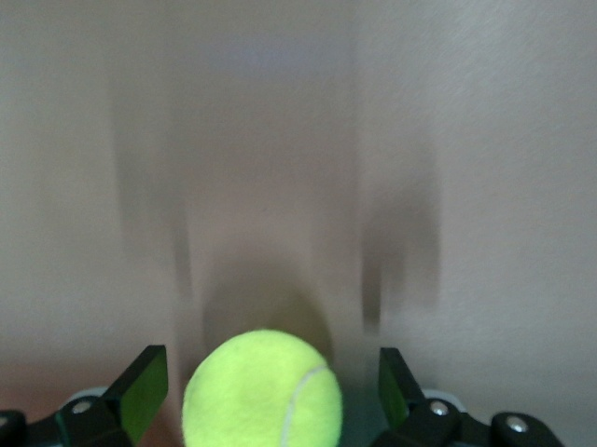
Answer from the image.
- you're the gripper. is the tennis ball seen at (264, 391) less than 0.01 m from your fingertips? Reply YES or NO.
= NO.
